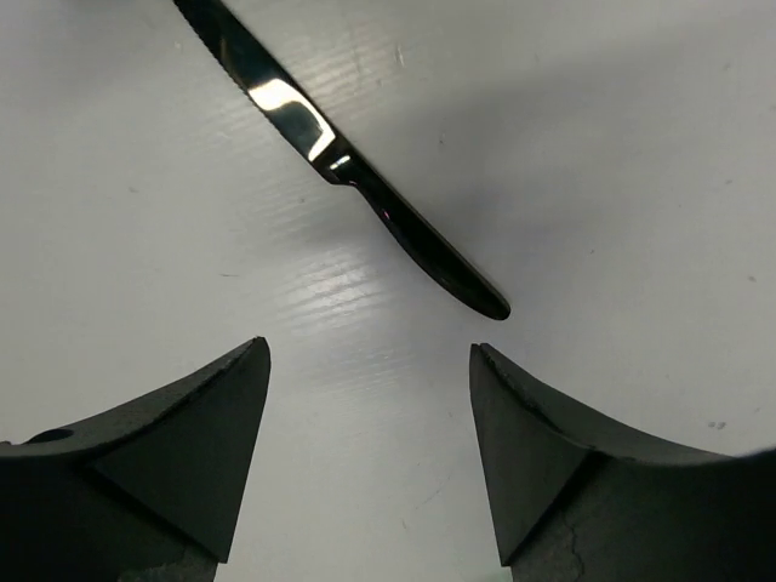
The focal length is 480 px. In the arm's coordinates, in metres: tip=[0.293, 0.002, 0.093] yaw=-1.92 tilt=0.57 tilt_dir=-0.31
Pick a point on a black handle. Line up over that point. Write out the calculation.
Black handle: pixel (416, 235)
Spot straight below the gripper: (380, 277)
Gap right in the picture ≈ 0.017 m
Gap up in the picture ≈ 0.021 m
Picture right, in the arm's axes = (cos(yaw), sin(yaw)) = (cos(-1.92), sin(-1.92)) = (-0.342, -0.940)
Picture up, in the arm's axes = (-sin(yaw), cos(yaw)) = (0.940, -0.342)
Move = gap right × picture right + gap up × picture up = 0.017 × (-0.342, -0.940) + 0.021 × (0.940, -0.342) = (0.014, -0.023) m
Goal = tip + move = (0.293, 0.002) + (0.014, -0.023) = (0.307, -0.021) m
Length of the move = √(0.014² + (-0.023)²) = 0.027 m
Lined up before moving (within 0.02 m)? 0.027 ≥ 0.02, so no
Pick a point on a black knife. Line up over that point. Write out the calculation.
Black knife: pixel (260, 75)
Spot straight below the gripper: (380, 277)
Gap right in the picture ≈ -0.051 m
Gap up in the picture ≈ 0.088 m
Picture right, in the arm's axes = (cos(yaw), sin(yaw)) = (cos(-1.92), sin(-1.92)) = (-0.342, -0.940)
Picture up, in the arm's axes = (-sin(yaw), cos(yaw)) = (0.940, -0.342)
Move = gap right × picture right + gap up × picture up = -0.051 × (-0.342, -0.940) + 0.088 × (0.940, -0.342) = (0.100, 0.018) m
Goal = tip + move = (0.293, 0.002) + (0.100, 0.018) = (0.393, 0.020) m
Length of the move = √(0.100² + 0.018²) = 0.102 m
Lined up before moving (within 0.02 m)? 0.102 ≥ 0.02, so no
